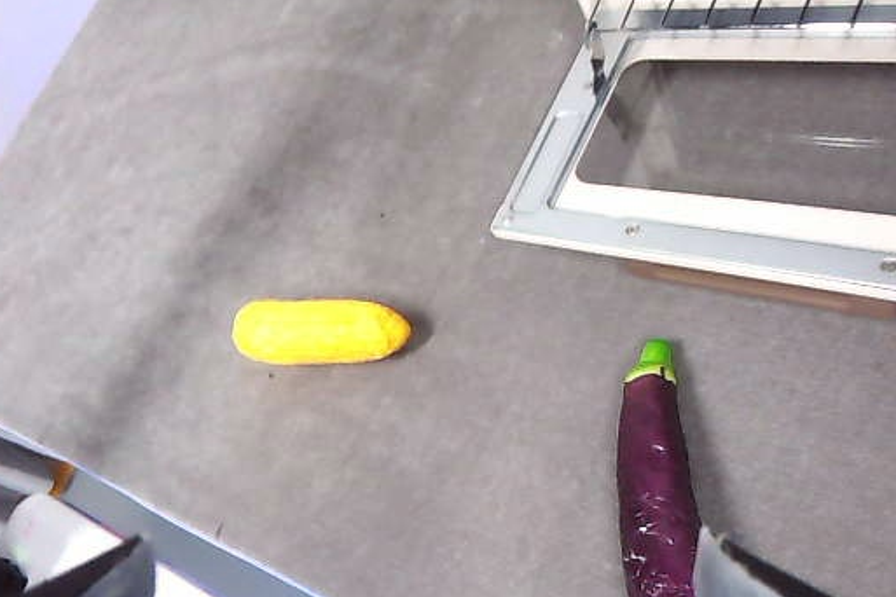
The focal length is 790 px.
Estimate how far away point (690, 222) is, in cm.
40.6
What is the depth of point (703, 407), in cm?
40.3
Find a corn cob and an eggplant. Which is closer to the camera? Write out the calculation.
Corn cob: at (322, 329), depth ≈ 49.0 cm
Eggplant: at (662, 512), depth ≈ 35.2 cm
Compare the depths: 35.2 < 49.0
Closer to the camera: eggplant
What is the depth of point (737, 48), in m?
0.448
